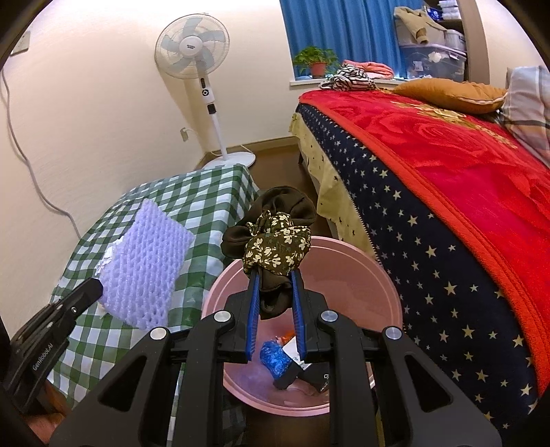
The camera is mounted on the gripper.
Measure the green checked table at pixel (206, 193) to the blue wrapper at pixel (275, 358), straight line.
Answer: 39.3 centimetres.
For the pink bin at pixel (388, 285) and the surface at (200, 327), whose distance to the camera is larger?
Answer: The pink bin at pixel (388, 285).
So how far away from us is the blue wrapper at pixel (275, 358) in this picture?
Answer: 37.1 centimetres.
Seen from the camera, which is farther off, the green checked table at pixel (206, 193) or the surface at (187, 139)?
Answer: The surface at (187, 139).
What's the distance to the surface at (278, 81) from the camera position?
Answer: 124.7 centimetres.
Let me know whether the surface at (291, 153) is farther from the camera than 400 centimetres. Reply YES or NO.
Answer: NO.
please estimate depth for the surface at (372, 337)
Answer: 6.8 centimetres.
what is distance between the pink bin at pixel (388, 285) and the surface at (372, 337)
Answer: 20.2 centimetres.
